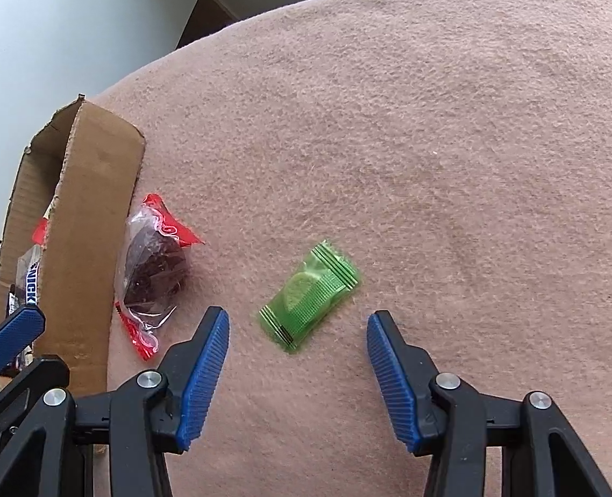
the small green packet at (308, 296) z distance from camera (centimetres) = 13.6
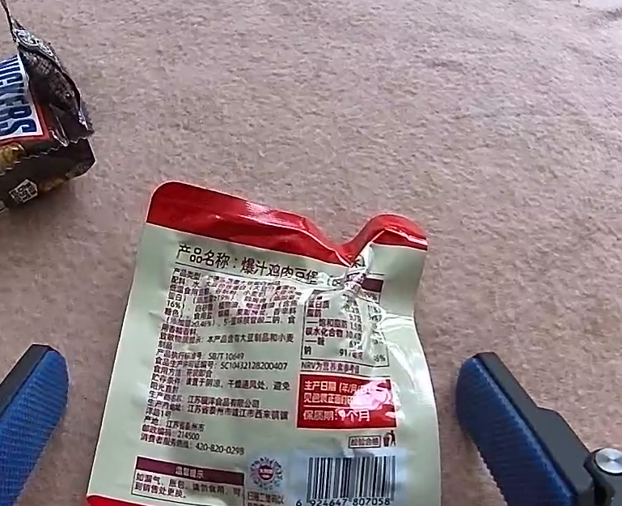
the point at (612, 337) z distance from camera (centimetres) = 12.4
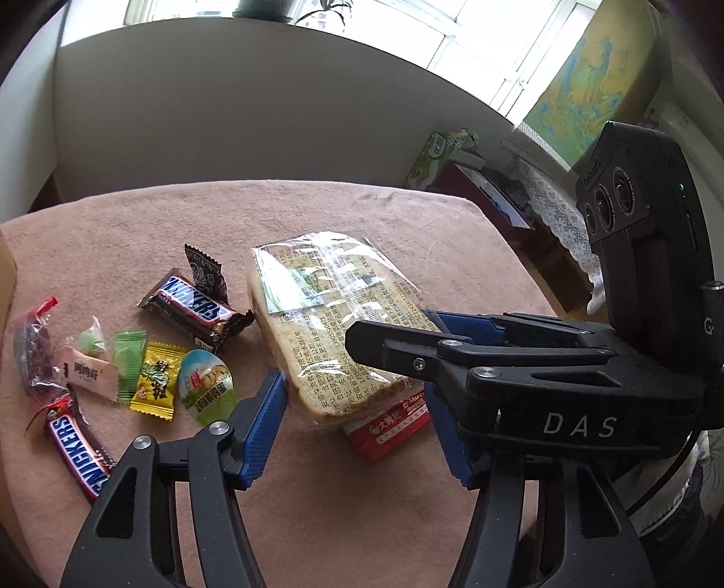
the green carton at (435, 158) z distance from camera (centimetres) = 80.5
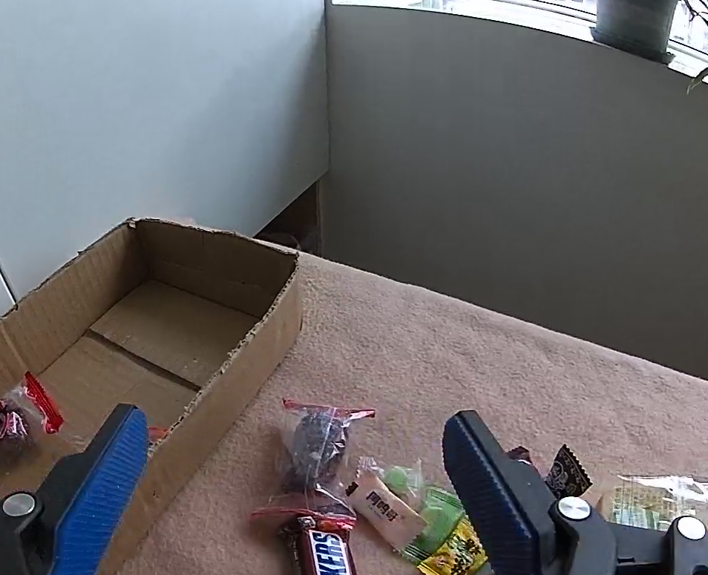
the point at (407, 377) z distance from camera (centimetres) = 30.9
